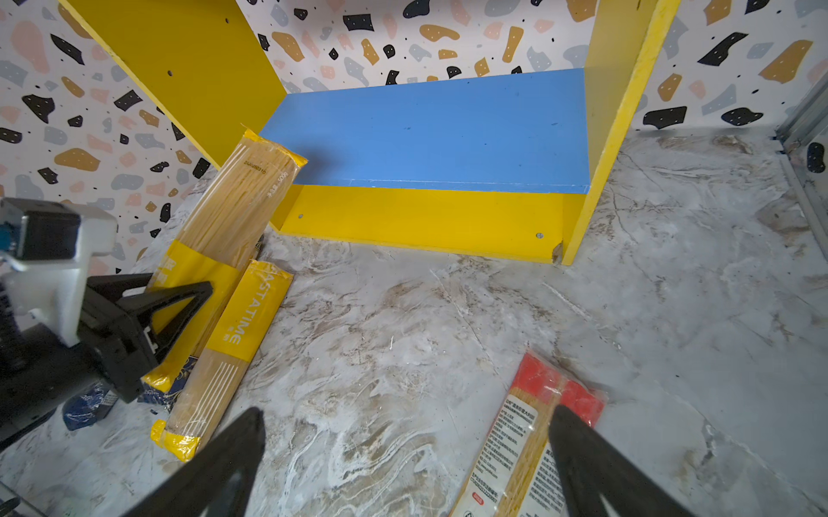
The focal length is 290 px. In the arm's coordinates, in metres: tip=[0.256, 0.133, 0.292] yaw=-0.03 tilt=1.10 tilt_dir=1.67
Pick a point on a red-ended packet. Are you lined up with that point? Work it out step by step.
Red-ended packet: at (513, 485)
Where the gripper would land if lowered straight down: (467, 459)
Error right in the image ≈ 0.042 m
Error up in the image ≈ -0.021 m
Image right, in the arm's axes = (cos(yaw), sin(yaw)) = (cos(-0.03), sin(-0.03)) = (1.000, -0.030)
Image up, in the arm's axes = (-sin(yaw), cos(yaw)) = (0.030, 1.000)
Move = error right · image right + error up · image up = 0.042 · (1.000, -0.030) + (-0.021) · (0.030, 1.000) = (0.041, -0.022) m
Target = tip + move = (0.256, 0.133) + (0.041, -0.022) = (0.297, 0.111) m
Length of the move = √(0.041² + (-0.022)²) = 0.047 m
Lined up (within 0.02 m)? 0.047 ≥ 0.02, so no
